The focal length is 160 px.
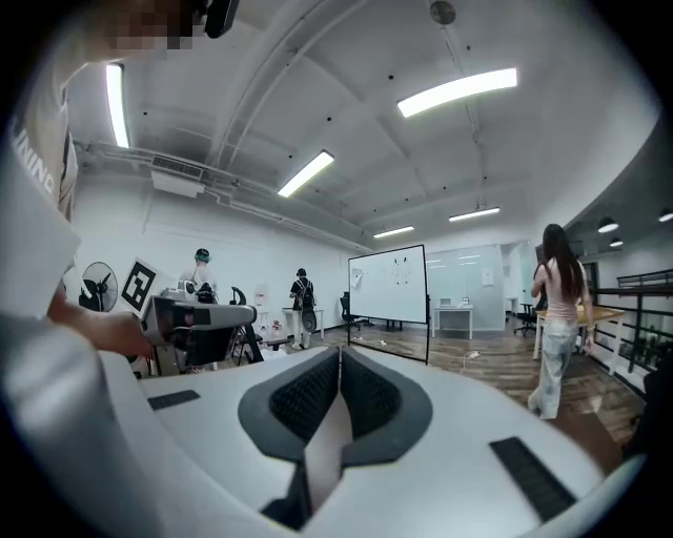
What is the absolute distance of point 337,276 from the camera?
489.5cm

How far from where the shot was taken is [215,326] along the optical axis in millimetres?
156

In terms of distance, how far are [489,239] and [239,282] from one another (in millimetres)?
6103

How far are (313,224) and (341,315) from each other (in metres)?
2.86

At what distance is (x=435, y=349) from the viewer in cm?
263.0

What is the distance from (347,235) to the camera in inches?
202.29

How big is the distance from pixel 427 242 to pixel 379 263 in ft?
10.75

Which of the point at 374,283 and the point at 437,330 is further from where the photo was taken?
the point at 437,330

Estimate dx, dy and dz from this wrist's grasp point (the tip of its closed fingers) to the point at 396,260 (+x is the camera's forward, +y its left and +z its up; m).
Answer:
(1.801, -0.680, 0.173)

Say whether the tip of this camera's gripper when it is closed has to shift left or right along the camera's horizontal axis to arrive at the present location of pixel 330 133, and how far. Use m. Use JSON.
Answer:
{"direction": "left", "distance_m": 0.186}

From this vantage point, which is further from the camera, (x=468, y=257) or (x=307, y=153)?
(x=468, y=257)

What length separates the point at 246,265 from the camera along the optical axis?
3008 mm

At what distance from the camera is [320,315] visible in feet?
13.31

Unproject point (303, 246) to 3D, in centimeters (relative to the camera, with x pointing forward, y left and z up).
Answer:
(412.0, 104.1, 62.2)

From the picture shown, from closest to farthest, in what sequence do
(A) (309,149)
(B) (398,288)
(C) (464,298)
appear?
(B) (398,288), (A) (309,149), (C) (464,298)

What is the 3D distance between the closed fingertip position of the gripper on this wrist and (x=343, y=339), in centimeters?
385.1

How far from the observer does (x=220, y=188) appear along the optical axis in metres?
2.27

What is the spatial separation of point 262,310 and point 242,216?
2.05 m

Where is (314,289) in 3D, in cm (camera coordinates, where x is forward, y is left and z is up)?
(423.6, 74.8, -53.5)

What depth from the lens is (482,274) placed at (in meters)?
3.37

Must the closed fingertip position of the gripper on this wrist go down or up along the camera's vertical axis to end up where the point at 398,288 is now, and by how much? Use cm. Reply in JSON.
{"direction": "down", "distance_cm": 17.4}

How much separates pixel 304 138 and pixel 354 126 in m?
0.85

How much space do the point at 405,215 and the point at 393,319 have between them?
12.844ft

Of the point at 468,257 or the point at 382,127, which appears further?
the point at 468,257

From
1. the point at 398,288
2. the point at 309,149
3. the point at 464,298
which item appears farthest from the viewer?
the point at 464,298

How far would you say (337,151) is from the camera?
249.0 centimetres

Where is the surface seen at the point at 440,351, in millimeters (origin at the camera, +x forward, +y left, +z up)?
(2489, -1808, -1520)
